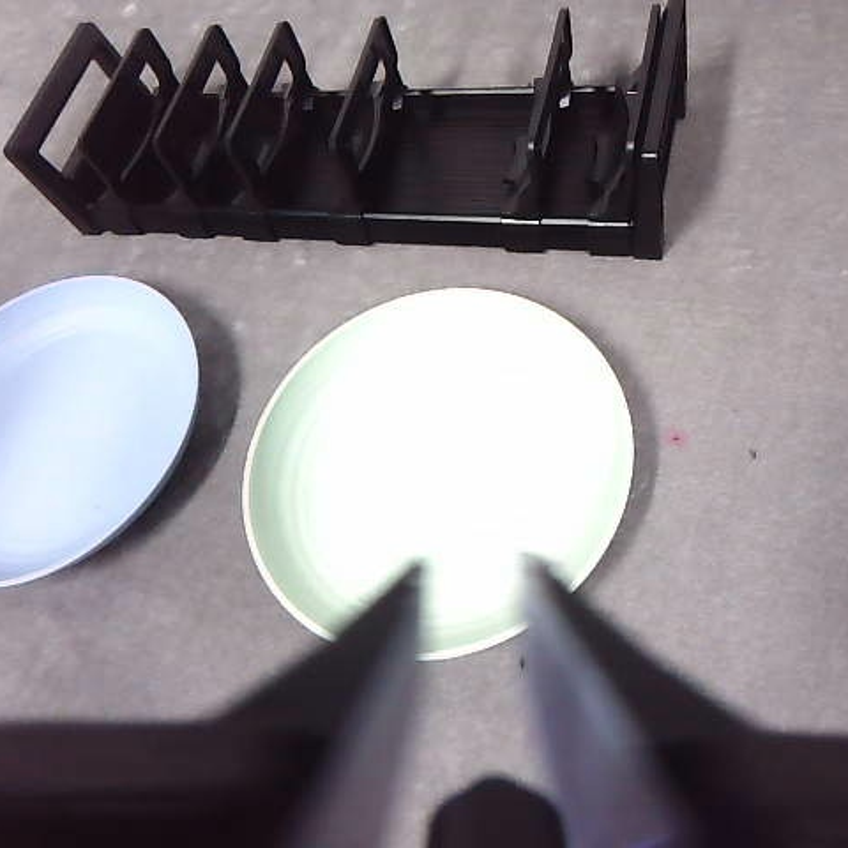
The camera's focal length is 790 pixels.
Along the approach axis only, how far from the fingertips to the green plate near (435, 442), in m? approximately 0.278 m
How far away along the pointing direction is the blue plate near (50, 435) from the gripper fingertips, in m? approximately 0.330 m
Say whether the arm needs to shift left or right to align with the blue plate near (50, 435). left
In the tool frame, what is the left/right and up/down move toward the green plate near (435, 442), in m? left 0.026 m, down 0.092 m
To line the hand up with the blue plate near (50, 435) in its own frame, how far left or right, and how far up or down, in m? left 0.260 m, down 0.109 m
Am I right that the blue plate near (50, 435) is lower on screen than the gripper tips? no
